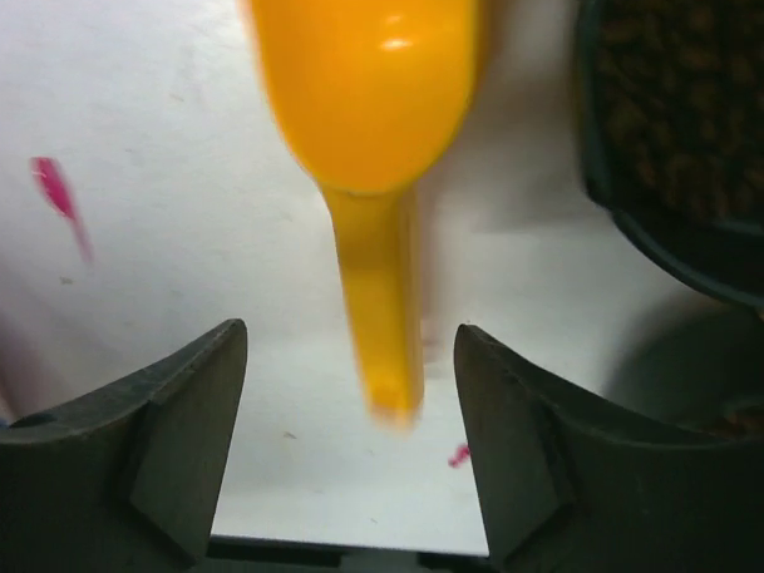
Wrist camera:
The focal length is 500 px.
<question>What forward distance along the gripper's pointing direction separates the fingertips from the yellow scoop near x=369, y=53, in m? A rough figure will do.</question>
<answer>0.04 m.</answer>
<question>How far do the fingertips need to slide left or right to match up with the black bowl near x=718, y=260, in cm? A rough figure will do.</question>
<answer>9 cm to the right.</answer>
